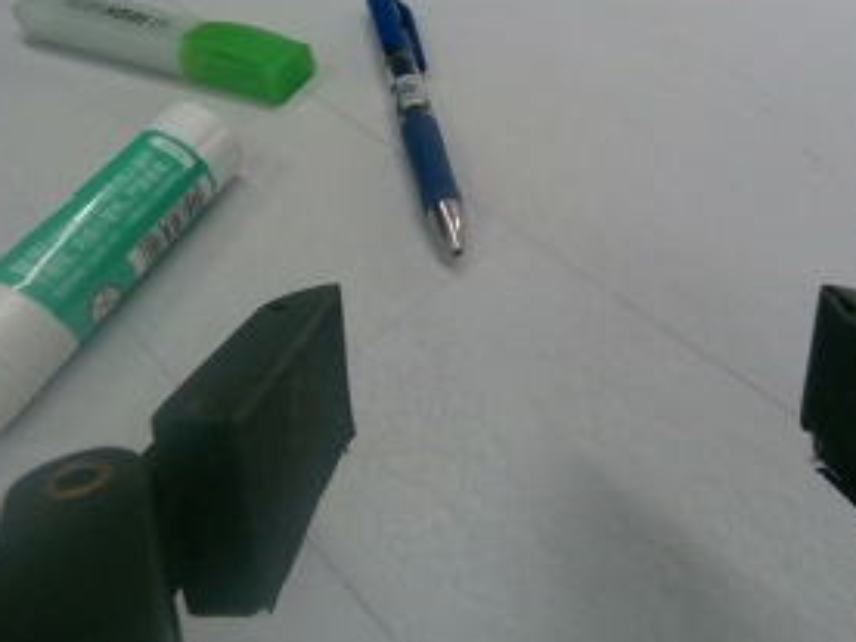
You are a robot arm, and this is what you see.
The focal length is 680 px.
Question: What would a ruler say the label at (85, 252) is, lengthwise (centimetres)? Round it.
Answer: 5 cm

